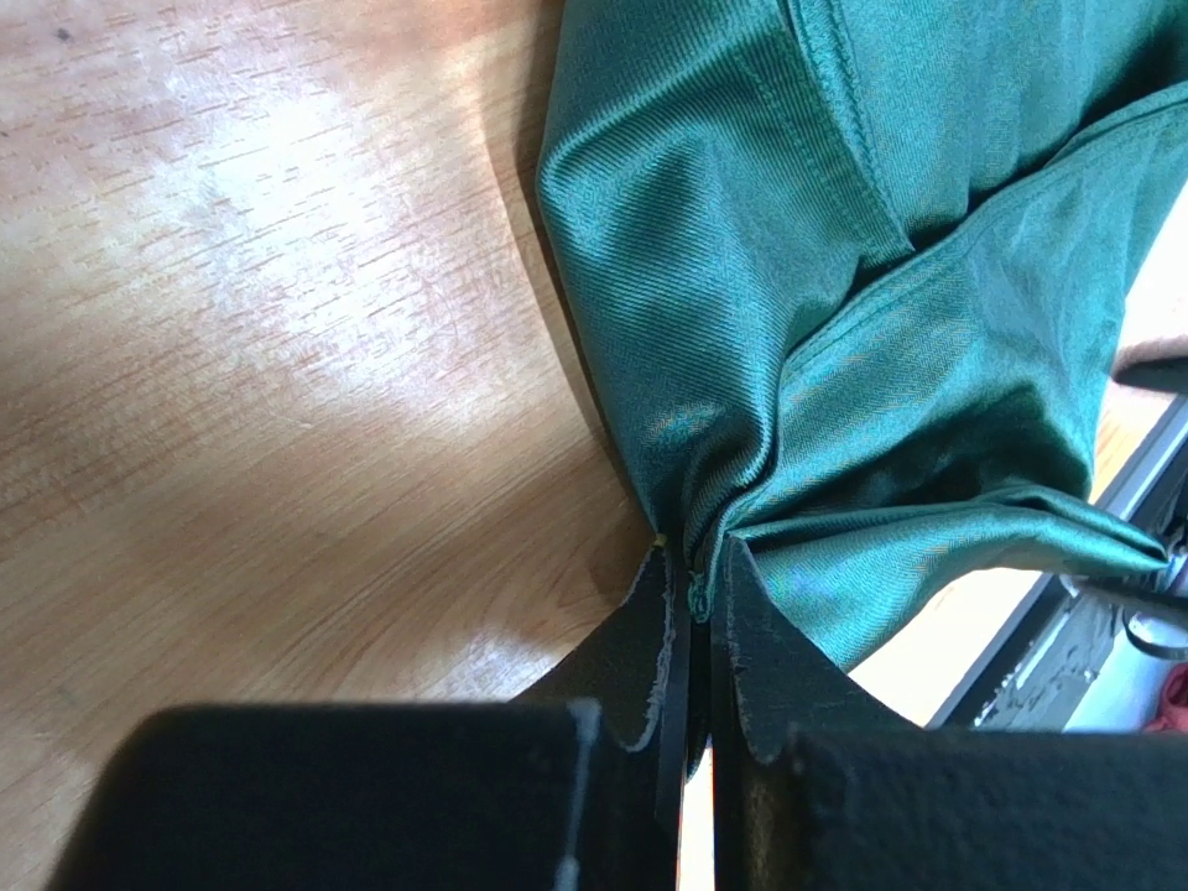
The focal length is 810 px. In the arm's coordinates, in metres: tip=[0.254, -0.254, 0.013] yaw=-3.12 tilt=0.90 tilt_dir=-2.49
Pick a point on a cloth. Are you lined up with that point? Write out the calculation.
Cloth: pixel (858, 181)
Where the gripper would land if lowered straight down: (670, 538)
Offset right in the picture ≈ 0.042 m
Offset up in the picture ≈ 0.063 m
Picture right, in the arm's axes = (cos(yaw), sin(yaw)) = (cos(-3.12), sin(-3.12)) = (-1.000, -0.022)
Picture up, in the arm's axes = (-sin(yaw), cos(yaw)) = (0.022, -1.000)
Move = offset right · picture right + offset up · picture up = 0.042 · (-1.000, -0.022) + 0.063 · (0.022, -1.000) = (-0.041, -0.064) m
Target = tip + move = (0.254, -0.254) + (-0.041, -0.064) = (0.213, -0.318) m
Length of the move = √((-0.041)² + (-0.064)²) = 0.076 m
Lined up (within 0.02 m)? 0.076 ≥ 0.02, so no
